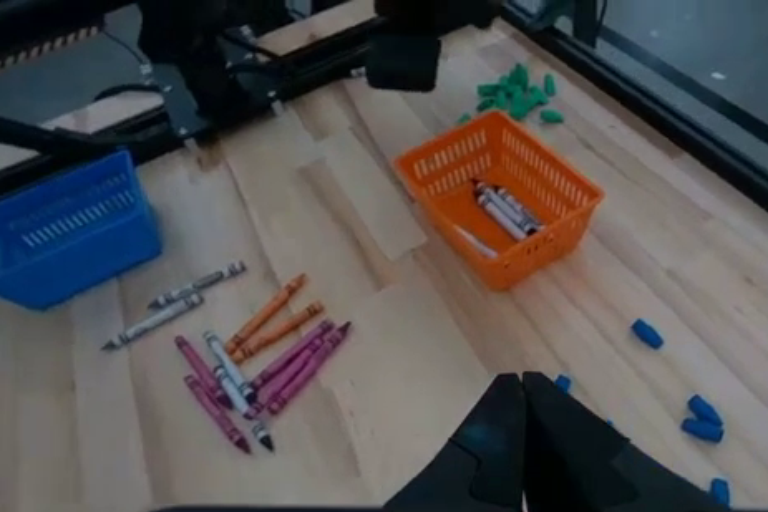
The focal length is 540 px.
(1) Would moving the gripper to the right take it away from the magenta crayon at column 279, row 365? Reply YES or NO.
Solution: YES
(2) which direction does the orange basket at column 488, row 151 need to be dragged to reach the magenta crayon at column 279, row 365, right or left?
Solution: Left
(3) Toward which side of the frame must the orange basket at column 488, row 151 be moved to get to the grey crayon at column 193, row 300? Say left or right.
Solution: Left
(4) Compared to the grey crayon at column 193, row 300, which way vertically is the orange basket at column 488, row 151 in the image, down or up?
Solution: Up
